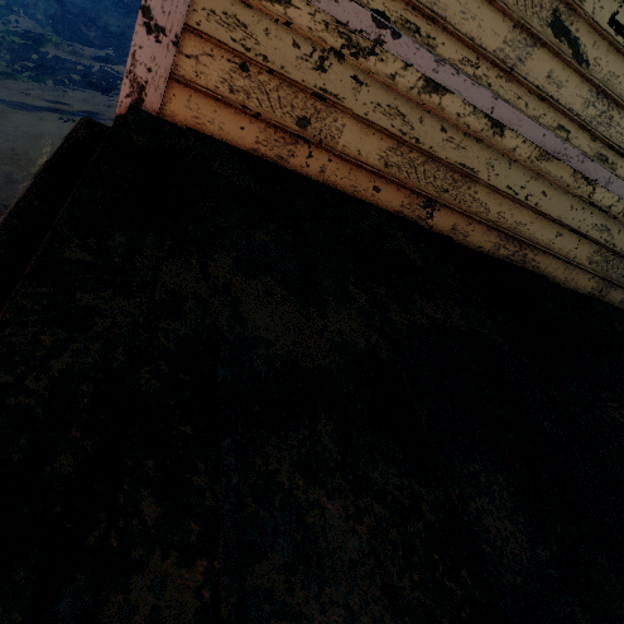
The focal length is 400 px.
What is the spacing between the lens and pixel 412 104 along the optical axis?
2.14 metres

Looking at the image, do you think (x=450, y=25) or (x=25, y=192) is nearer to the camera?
(x=25, y=192)

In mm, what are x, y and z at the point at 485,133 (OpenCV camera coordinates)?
(1032, -1068, 2322)

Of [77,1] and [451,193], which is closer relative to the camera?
[451,193]

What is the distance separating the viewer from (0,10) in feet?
90.3

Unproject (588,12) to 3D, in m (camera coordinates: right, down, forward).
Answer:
(1.53, -1.67, 2.12)

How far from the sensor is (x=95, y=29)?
3009cm

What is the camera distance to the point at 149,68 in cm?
173

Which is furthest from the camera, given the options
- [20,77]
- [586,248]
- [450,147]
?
[20,77]

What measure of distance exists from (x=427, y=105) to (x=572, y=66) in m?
0.95

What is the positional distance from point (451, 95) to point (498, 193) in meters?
0.75

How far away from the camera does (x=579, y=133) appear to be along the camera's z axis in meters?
2.52

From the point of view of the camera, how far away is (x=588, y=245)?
3033mm

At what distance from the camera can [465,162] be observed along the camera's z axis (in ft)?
7.84

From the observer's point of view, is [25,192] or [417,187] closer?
[25,192]

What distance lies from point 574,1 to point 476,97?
27.2 inches

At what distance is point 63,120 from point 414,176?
18567mm

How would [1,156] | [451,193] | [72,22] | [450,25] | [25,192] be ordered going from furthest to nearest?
[72,22]
[1,156]
[451,193]
[450,25]
[25,192]

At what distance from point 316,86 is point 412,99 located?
1.80 feet

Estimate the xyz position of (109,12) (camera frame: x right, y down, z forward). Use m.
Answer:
(-15.71, -23.43, 30.33)

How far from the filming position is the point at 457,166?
7.82 ft

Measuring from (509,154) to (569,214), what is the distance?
76 cm

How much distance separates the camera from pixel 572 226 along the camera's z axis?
9.43ft
